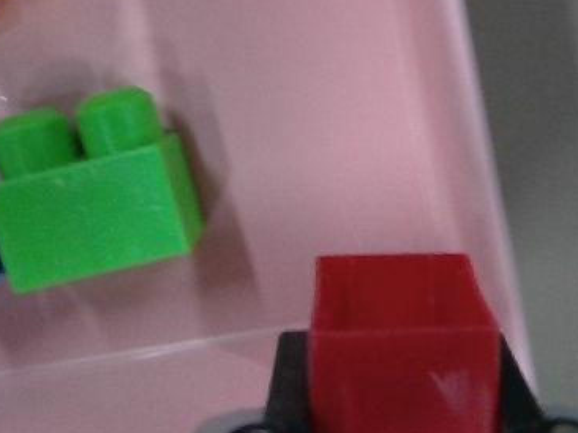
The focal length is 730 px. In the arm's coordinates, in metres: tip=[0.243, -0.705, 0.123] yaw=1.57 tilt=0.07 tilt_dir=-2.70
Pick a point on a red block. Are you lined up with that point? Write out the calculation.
Red block: at (405, 354)
Going straight down, the gripper lands at: (390, 375)
Error right in the image ≈ 0.001 m
Error up in the image ≈ 0.019 m
Image right, in the arm's axes = (cos(yaw), sin(yaw)) = (cos(1.57), sin(1.57)) = (0.001, 1.000)
Image up, in the arm's axes = (-sin(yaw), cos(yaw)) = (-1.000, 0.001)
Move = error right × image right + error up × image up = 0.001 × (0.001, 1.000) + 0.019 × (-1.000, 0.001) = (-0.019, 0.001) m
Goal = tip + move = (0.243, -0.705) + (-0.019, 0.001) = (0.224, -0.704) m
Length of the move = √((-0.019)² + 0.001²) = 0.019 m
Lined up (within 0.02 m)? 0.019 < 0.02, so yes
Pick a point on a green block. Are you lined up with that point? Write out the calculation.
Green block: at (97, 201)
Going straight down, the gripper lands at: (390, 375)
Error right in the image ≈ -0.096 m
Error up in the image ≈ 0.025 m
Image right, in the arm's axes = (cos(yaw), sin(yaw)) = (cos(1.57), sin(1.57)) = (0.001, 1.000)
Image up, in the arm's axes = (-sin(yaw), cos(yaw)) = (-1.000, 0.001)
Move = error right × image right + error up × image up = -0.096 × (0.001, 1.000) + 0.025 × (-1.000, 0.001) = (-0.025, -0.096) m
Goal = tip + move = (0.243, -0.705) + (-0.025, -0.096) = (0.218, -0.801) m
Length of the move = √((-0.025)² + (-0.096)²) = 0.099 m
Lined up (within 0.02 m)? 0.099 ≥ 0.02, so no
